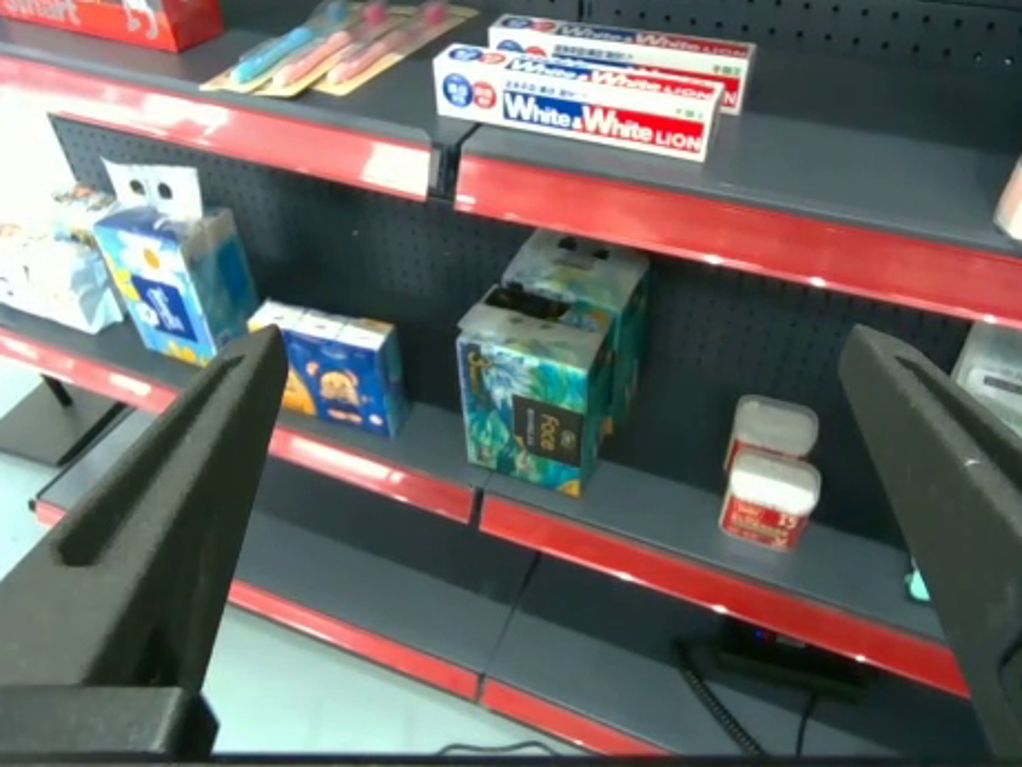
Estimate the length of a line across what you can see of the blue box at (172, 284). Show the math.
Physical size ≈ 14.6 cm
Edge pixels: (124, 299), (245, 262)
Size in the image = sqrt((245 - 124)^2 + (299 - 262)^2) = 127 px
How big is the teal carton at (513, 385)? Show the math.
Physical size ≈ 14.4 cm
Edge pixels: (460, 373), (605, 406)
Size in the image = sqrt((605 - 460)^2 + (406 - 373)^2) = 149 px
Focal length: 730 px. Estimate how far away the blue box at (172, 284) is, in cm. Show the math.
Distance from the camera = focal length * physical size / size in the image = 730 * 14.6 / 127 = 83.9 cm
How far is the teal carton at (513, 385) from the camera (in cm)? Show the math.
Distance from the camera = focal length * physical size / size in the image = 730 * 14.4 / 149 = 70.6 cm
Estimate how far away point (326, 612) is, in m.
0.992
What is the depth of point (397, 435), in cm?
81.3
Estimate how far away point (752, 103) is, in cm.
56.8
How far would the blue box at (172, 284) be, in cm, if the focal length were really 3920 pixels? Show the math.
Distance from the camera = focal length * physical size / size in the image = 3920 * 14.6 / 127 = 450.6 cm
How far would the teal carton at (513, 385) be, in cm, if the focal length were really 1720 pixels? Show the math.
Distance from the camera = focal length * physical size / size in the image = 1720 * 14.4 / 149 = 166.2 cm
